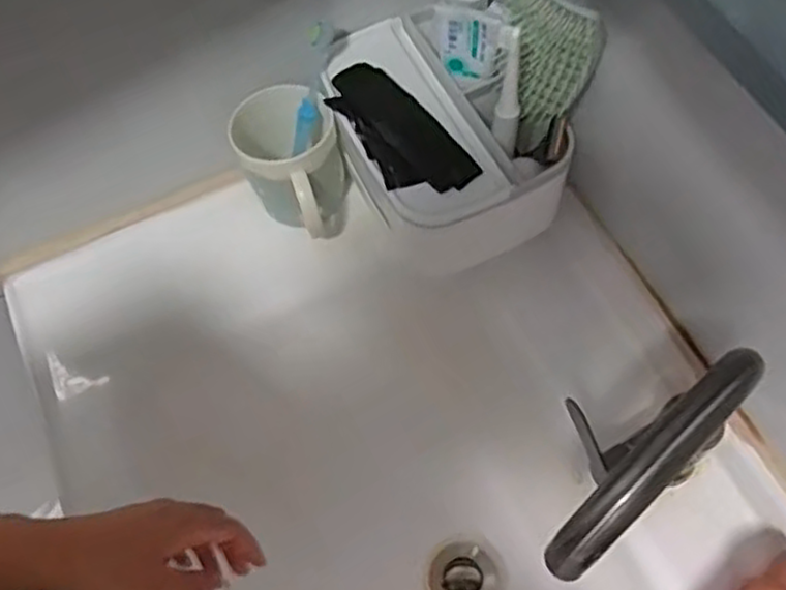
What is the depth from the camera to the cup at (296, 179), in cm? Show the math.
Edge pixels: (262, 89), (331, 237)
Real size across the line of sight ~ 14.0 cm
Apparent size = sqrt((331 - 262)**2 + (237 - 89)**2) = 163 px
Focal length ~ 750 px
Distance from the camera = focal length * real size / apparent size = 750 * 14.0 / 163 = 64.4 cm
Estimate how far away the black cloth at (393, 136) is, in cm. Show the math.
Edge pixels: (346, 67), (462, 190)
Real size across the line of sight ~ 13.2 cm
Apparent size = sqrt((462 - 346)**2 + (190 - 67)**2) = 169 px
Distance from the camera = focal length * real size / apparent size = 750 * 13.2 / 169 = 58.6 cm
